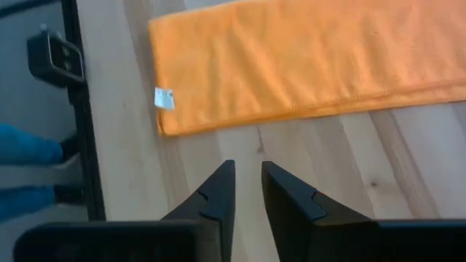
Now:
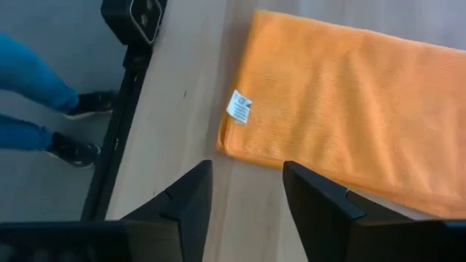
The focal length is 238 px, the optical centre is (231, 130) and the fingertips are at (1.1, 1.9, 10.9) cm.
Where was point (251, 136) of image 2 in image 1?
[181, 115]
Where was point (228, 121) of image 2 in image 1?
[161, 111]
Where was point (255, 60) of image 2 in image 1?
[163, 59]
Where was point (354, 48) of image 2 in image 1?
[232, 18]
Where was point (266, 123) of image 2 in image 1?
[189, 101]
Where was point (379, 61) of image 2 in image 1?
[253, 21]
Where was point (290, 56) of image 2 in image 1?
[187, 45]
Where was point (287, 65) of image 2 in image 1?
[188, 52]
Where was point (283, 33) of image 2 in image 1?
[176, 30]
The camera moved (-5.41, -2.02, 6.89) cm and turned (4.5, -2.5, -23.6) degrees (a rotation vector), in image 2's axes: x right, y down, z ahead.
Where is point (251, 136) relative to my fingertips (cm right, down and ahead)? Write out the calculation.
Match in image 1: (181, 115)
Lens distortion: small
Corrected for the turn = (181, 115) rotated by (-4.5, 2.5, 23.6) degrees = (198, 117)
Parallax in x = 198 − 251 = -53 px
Pixels from centre = 198 − 231 = -33 px
Depth = (focal length × move right − pixels from centre × move ahead) / parallax = (238 × (-5.41) − (-33) × 6.89) / (-53) = (-1287.58 − (-227.37)) / (-53) = -1060.21 / (-53) = 20.0 cm
Right of the camera = (x − centre x) × depth / focal length = (251 − 231) × 20.0 / 238 = 1.7 cm
Down from the camera = (y − centre y) × depth / focal length = (136 − 130) × 20.0 / 238 = 0.5 cm
From the fingertips = (right, down, depth) − fingertips = (1.7, 0.5, 20.0) − (1.1, 1.9, 10.9) = (0.6, -1.4, 9.1) cm
Is that point where the fingertips would close? no
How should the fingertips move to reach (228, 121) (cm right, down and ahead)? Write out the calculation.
Match in image 1: (161, 111)
Lens distortion: small
Corrected for the turn = (161, 111) rotated by (-4.5, 2.5, 23.6) degrees = (182, 105)
Parallax in x = 182 − 228 = -46 px
Pixels from centre = 182 − 231 = -49 px
Depth = (focal length × move right − pixels from centre × move ahead) / parallax = (238 × (-5.41) − (-49) × 6.89) / (-46) = (-1287.58 − (-337.61)) / (-46) = -949.97 / (-46) = 20.7 cm
Right of the camera = (x − centre x) × depth / focal length = (228 − 231) × 20.7 / 238 = -0.3 cm
Down from the camera = (y − centre y) × depth / focal length = (121 − 130) × 20.7 / 238 = -0.8 cm
From the fingertips = (right, down, depth) − fingertips = (-0.3, -0.8, 20.7) − (1.1, 1.9, 10.9) = (-1.4, -2.7, 9.8) cm
Is that point where the fingertips would close? no
